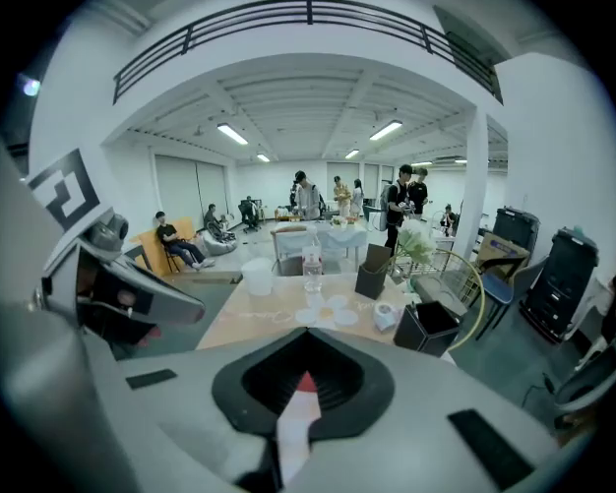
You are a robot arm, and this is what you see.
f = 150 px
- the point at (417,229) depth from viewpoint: 0.35 m
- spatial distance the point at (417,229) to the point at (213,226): 4.08 m
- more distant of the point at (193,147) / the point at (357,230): The point at (193,147)
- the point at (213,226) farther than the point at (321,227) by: 1.35 m
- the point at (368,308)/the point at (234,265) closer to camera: The point at (368,308)
